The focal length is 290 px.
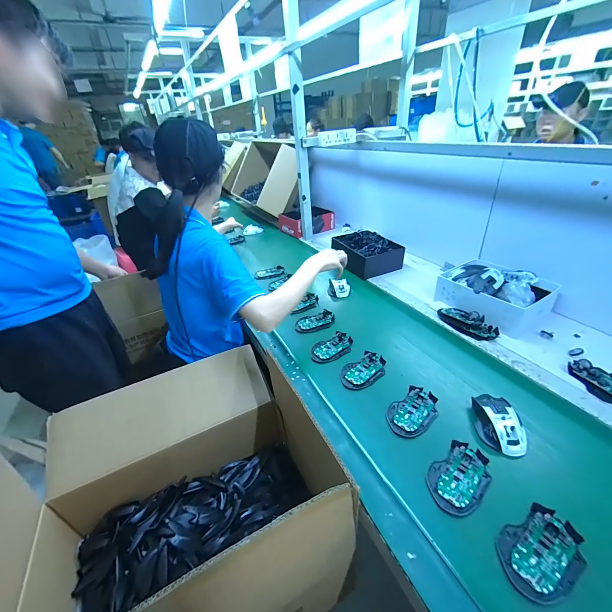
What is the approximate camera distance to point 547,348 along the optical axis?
2.215ft

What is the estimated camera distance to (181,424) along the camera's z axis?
0.680m

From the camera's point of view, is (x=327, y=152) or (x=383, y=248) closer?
(x=383, y=248)

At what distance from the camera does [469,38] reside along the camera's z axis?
1.063 metres

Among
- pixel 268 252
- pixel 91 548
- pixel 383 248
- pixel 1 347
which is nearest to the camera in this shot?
pixel 91 548

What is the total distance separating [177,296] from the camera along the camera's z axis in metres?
0.755

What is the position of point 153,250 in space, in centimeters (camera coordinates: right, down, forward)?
(-81.6, -29.8, 156.3)

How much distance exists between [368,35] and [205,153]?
1470 mm

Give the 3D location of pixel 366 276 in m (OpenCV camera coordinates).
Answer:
(0.216, -0.106, 1.035)

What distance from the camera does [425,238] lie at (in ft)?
3.945

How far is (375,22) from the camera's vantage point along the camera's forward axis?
151.6 cm

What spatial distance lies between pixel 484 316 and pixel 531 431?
32.9cm

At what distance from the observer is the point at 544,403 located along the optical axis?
0.562 metres

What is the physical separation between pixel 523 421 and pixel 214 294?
683mm

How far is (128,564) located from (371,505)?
522 mm

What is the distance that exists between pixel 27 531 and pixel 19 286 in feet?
1.742

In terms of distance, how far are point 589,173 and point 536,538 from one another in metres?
0.763

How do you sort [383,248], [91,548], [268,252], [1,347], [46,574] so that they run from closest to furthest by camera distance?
[46,574] → [91,548] → [1,347] → [383,248] → [268,252]

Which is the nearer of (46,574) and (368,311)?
(46,574)

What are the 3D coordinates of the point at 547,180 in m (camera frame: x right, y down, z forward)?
(0.631, -0.328, 0.764)

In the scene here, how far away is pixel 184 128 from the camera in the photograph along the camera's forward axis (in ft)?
2.291

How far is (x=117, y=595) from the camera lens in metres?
0.546

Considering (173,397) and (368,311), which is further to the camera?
(368,311)
